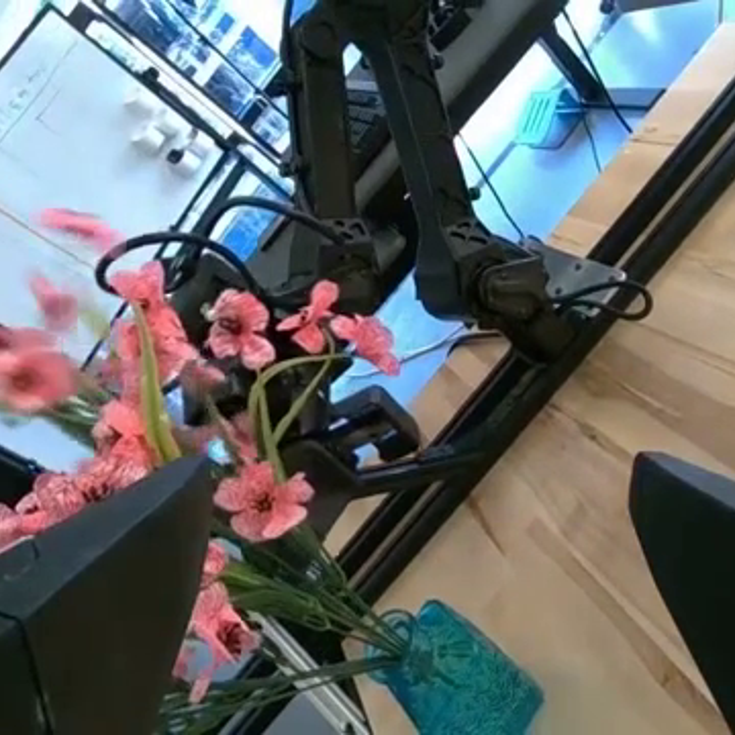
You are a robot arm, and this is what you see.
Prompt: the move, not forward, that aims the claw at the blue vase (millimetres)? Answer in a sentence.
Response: The in-plane displacement between the gripper axis and the blue vase amounts to 48 mm right and 277 mm down.

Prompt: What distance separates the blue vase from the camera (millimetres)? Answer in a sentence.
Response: From where the picture was taken, the blue vase is about 414 mm away.

